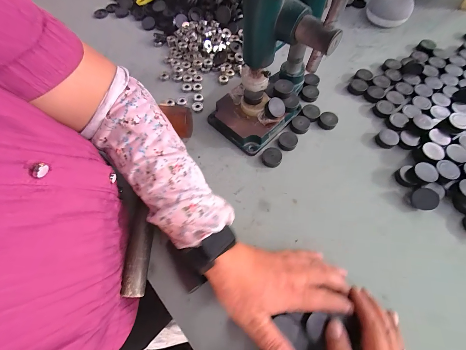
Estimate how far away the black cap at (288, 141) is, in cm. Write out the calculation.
Opposite edges: (277, 141), (298, 141)
Actual span ≈ 3.6 cm
Apparent span = 298 − 277 = 21 px
Focal length ≈ 220 px
Distance = focal length × actual span / apparent span = 220 × 3.6 / 21 = 37.7 cm
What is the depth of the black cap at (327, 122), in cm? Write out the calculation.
Opposite edges: (317, 120), (338, 120)
Actual span ≈ 3.9 cm
Apparent span = 338 − 317 = 21 px
Distance = focal length × actual span / apparent span = 220 × 3.9 / 21 = 40.9 cm
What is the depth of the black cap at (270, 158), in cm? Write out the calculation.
Opposite edges: (260, 157), (282, 157)
Actual span ≈ 3.6 cm
Apparent span = 282 − 260 = 22 px
Distance = focal length × actual span / apparent span = 220 × 3.6 / 22 = 36.0 cm
